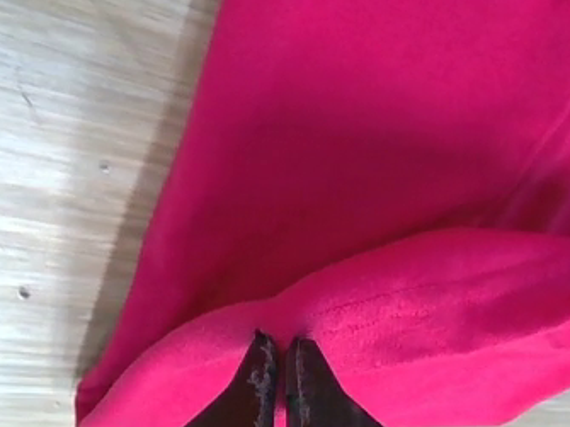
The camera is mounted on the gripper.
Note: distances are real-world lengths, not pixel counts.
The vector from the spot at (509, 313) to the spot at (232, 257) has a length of 0.090 m.
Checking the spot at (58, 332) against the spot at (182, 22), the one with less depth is the spot at (182, 22).
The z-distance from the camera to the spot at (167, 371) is 0.207 m.
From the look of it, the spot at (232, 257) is 0.222 m from the camera.
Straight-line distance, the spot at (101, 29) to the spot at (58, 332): 0.111 m.
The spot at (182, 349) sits 0.197 m from the camera.
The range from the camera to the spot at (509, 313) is 0.199 m.
